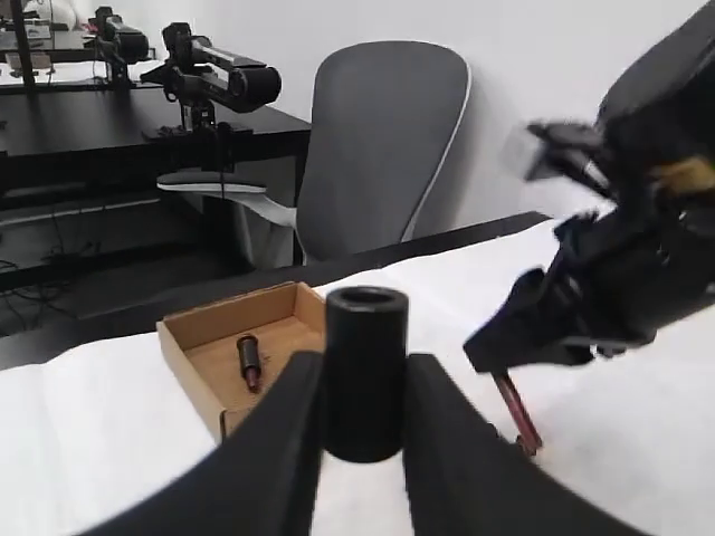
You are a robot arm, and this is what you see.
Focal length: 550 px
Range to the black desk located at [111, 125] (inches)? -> The depth is 56.3 in.
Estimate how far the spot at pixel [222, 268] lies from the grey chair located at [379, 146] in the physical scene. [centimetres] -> I'd say 125.5 cm.
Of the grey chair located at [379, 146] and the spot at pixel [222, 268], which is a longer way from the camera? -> The spot at pixel [222, 268] is farther.
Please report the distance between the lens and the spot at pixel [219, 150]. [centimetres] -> The depth is 133.3 cm.
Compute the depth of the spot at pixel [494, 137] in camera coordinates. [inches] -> It's roughly 40.6 in from the lens.
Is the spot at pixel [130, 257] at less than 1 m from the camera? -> nope
